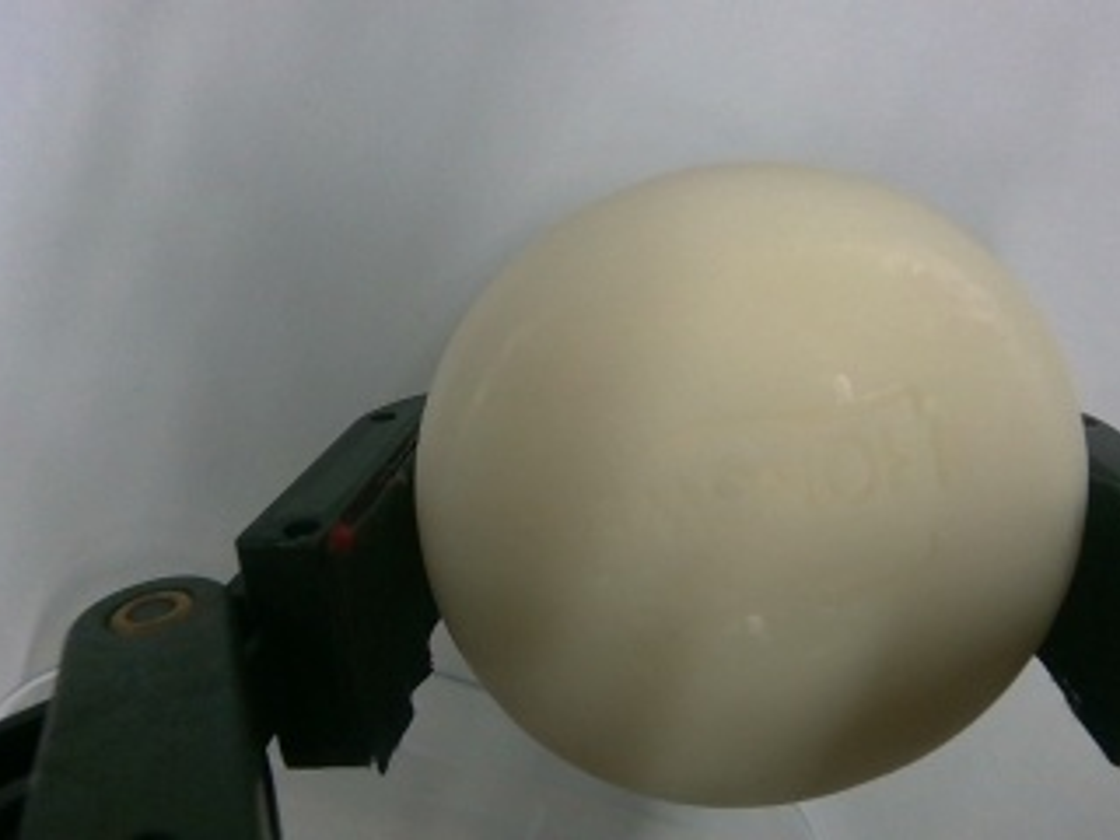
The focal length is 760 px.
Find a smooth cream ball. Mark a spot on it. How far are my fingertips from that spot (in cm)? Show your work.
Where the fingertips would meet: pixel (716, 470), depth ≈ 11.4 cm
Smooth cream ball: pixel (750, 435), depth ≈ 6.9 cm
Ahead = object depth - fingertip depth = 6.9 - 11.4 = -4.5 cm
Right of the fingertips ≈ -0.1 cm
Down from the fingertips ≈ -0.6 cm
Straight-line distance = √(ahead² + right² + down²) = √((-4.5)² + (-0.1)² + (-0.6)²) = 4.5 cm
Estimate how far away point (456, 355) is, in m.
0.076
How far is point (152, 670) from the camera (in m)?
0.059
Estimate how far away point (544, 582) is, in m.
0.074
